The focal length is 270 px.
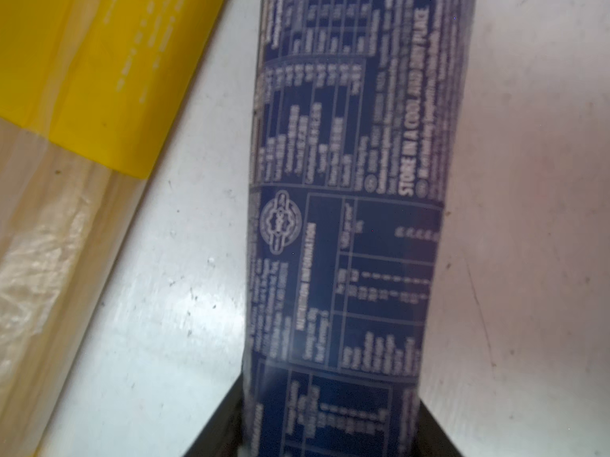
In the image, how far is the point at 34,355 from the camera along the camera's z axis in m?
0.11

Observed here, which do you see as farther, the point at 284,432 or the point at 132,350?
the point at 132,350

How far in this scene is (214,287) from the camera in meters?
0.12

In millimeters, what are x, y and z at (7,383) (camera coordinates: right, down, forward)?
(-117, 58, 110)

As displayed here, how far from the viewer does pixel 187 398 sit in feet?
0.41

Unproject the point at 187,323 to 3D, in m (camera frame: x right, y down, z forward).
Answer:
(-0.054, 0.041, 0.125)

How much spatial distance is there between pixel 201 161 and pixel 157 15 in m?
0.05

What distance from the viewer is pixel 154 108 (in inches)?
4.25

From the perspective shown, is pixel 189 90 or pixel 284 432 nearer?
pixel 284 432

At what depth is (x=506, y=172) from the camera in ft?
0.36

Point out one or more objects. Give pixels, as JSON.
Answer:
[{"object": "narrow blue box", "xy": [345, 239]}]

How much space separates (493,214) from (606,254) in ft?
0.16

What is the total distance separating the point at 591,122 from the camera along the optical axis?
4.20 inches

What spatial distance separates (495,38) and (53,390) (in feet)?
0.78

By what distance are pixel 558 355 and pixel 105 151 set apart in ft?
0.66

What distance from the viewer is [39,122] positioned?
0.10 m

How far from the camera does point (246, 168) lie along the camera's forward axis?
11.9cm
